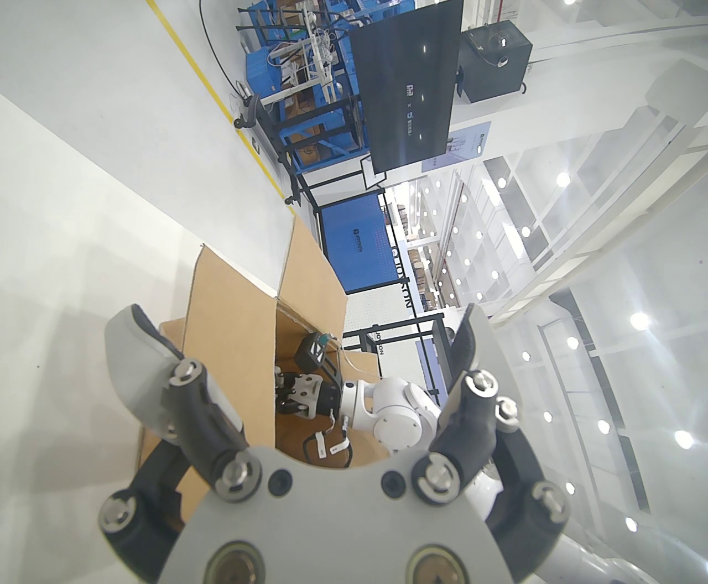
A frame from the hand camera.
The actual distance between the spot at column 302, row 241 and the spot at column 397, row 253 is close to 322.9 cm.
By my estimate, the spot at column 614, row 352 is 381.0 cm from the camera.
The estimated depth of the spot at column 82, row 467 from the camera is 20.9 cm.
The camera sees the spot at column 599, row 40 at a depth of 284.8 cm.
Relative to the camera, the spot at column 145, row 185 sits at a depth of 111.8 cm.
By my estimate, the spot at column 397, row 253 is 344.3 cm from the camera.
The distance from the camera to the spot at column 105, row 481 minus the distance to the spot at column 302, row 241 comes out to -13.3 cm.
